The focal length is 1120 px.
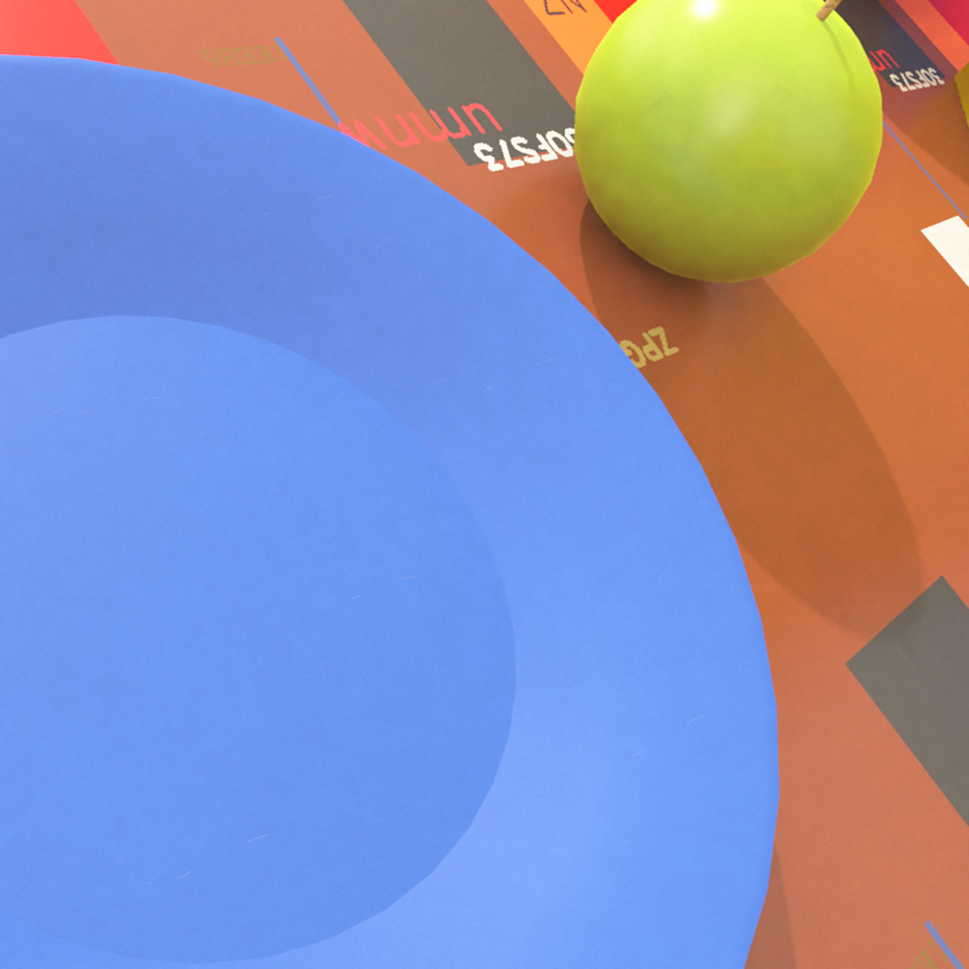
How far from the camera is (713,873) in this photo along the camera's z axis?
17.3 cm

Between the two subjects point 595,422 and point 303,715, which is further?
point 595,422

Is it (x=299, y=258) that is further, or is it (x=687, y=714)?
(x=299, y=258)

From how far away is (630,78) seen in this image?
0.25 meters

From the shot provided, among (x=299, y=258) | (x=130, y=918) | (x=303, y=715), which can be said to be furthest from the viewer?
(x=299, y=258)

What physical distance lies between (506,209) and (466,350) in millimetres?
66

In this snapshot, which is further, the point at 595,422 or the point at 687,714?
the point at 595,422

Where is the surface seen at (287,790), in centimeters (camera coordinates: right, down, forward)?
(-2.9, 4.5, 16.5)

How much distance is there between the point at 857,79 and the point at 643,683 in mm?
145

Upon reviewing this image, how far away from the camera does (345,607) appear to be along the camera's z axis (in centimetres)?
18.6

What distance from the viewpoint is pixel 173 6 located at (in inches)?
9.89

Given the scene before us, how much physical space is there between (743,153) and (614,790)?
13.8 cm

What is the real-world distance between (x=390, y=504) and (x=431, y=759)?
47 mm

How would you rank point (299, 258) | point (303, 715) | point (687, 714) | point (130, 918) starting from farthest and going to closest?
point (299, 258), point (687, 714), point (303, 715), point (130, 918)

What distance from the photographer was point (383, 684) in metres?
0.18

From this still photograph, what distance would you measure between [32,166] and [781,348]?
0.19 metres

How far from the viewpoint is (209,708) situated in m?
0.17

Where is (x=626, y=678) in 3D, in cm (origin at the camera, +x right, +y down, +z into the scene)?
(2.5, 3.4, 19.6)

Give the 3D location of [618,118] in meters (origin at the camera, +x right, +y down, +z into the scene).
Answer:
(0.030, -0.082, 0.250)

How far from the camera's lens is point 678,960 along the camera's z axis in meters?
0.16

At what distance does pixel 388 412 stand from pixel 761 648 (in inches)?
3.20

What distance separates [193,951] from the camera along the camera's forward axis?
5.79 inches

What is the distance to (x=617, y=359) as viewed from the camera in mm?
224
